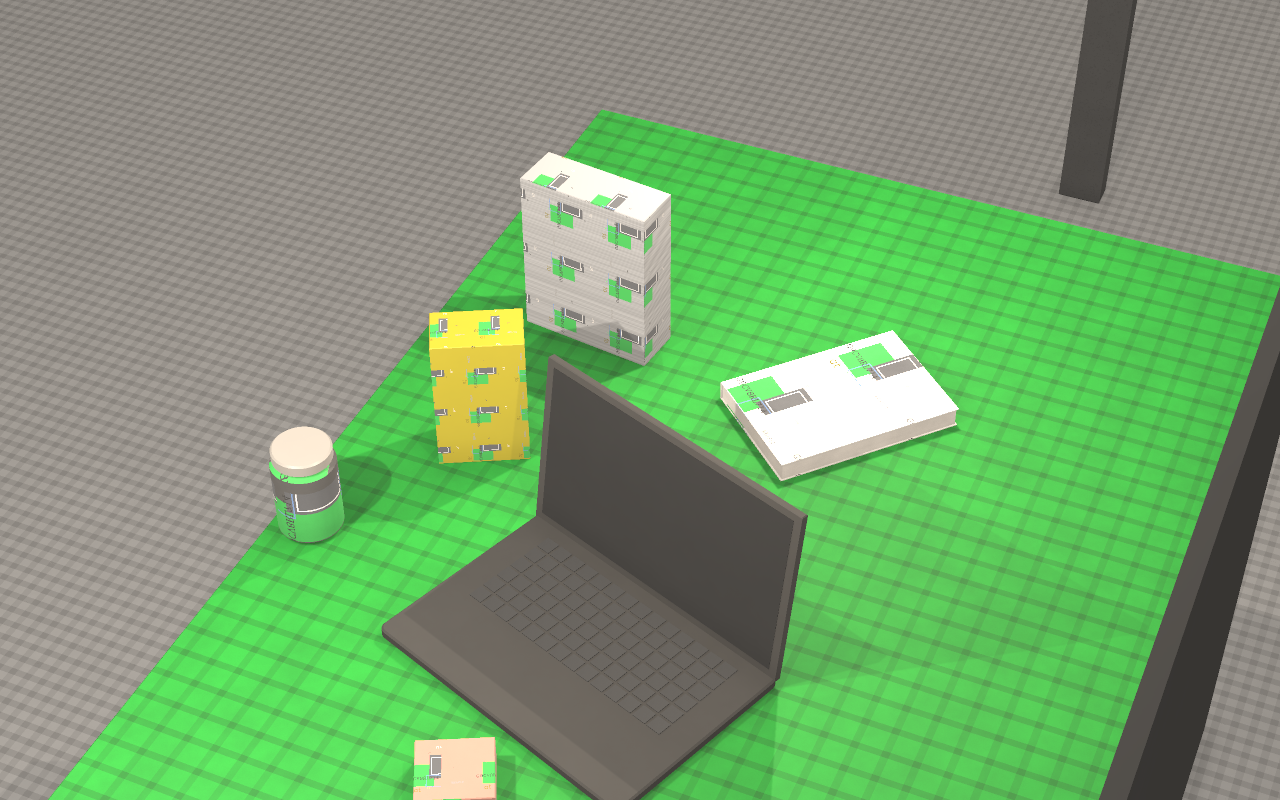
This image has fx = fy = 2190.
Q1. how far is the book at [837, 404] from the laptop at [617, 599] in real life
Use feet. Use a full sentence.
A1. The laptop at [617, 599] and the book at [837, 404] sit about 1.2 ft from each other.

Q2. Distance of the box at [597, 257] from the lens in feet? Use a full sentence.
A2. Measured from the camera, the box at [597, 257] is 7.9 ft away.

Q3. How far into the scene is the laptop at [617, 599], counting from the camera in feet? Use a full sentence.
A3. Seen from the camera, the laptop at [617, 599] lies at a depth of 7.2 ft.

